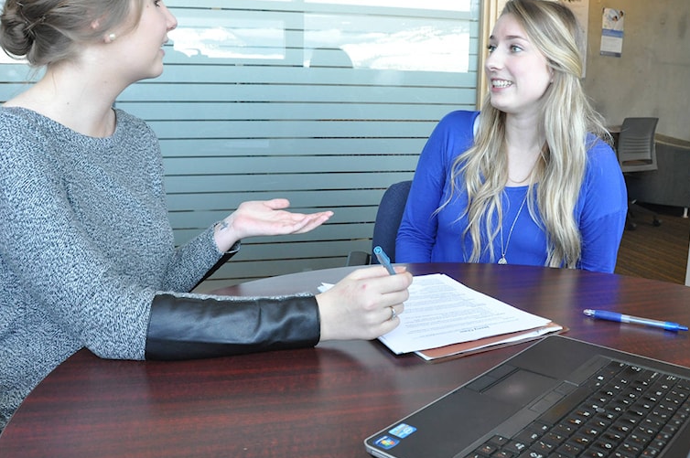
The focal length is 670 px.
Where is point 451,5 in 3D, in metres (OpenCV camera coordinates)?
(0.51, -1.07, 3.12)

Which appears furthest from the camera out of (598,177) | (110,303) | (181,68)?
(181,68)

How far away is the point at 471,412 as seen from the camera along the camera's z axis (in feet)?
2.53

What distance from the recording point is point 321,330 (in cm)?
103

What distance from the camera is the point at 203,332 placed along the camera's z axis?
3.29ft

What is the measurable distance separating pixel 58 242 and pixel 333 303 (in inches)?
16.9

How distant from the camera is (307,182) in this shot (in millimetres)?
3053

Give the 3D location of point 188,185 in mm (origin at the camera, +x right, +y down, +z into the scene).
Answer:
(-673, -191, 2930)

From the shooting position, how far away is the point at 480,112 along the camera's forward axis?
2.16 meters

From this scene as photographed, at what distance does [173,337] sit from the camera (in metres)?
1.00

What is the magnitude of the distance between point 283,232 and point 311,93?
1668mm

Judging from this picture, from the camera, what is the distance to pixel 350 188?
3119 millimetres

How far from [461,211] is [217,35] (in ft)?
4.76

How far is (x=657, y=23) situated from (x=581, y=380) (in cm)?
864

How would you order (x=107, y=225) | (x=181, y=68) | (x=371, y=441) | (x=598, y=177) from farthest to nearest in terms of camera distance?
(x=181, y=68)
(x=598, y=177)
(x=107, y=225)
(x=371, y=441)

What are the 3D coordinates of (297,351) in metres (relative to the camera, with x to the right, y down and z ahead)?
(-0.07, 0.19, 1.05)

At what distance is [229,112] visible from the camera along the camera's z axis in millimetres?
2895

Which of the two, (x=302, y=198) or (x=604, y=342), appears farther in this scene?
(x=302, y=198)

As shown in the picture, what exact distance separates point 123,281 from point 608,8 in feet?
26.8

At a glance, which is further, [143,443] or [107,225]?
[107,225]

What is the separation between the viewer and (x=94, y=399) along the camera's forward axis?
90 cm

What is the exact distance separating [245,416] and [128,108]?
2222 millimetres

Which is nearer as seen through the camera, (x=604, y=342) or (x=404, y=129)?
(x=604, y=342)
